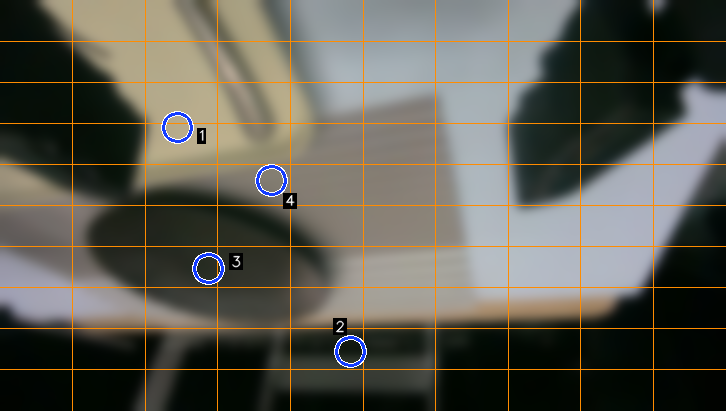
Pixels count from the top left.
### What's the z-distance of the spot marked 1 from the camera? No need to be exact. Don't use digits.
Nine inches

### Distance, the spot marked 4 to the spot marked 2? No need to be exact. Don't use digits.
Eighty-three inches

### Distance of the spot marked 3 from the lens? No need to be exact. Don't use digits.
Fourteen inches

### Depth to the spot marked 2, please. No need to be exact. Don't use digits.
Eighty-six inches

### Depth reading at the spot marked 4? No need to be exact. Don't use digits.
Ten inches

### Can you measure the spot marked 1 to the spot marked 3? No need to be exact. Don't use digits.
Seven inches

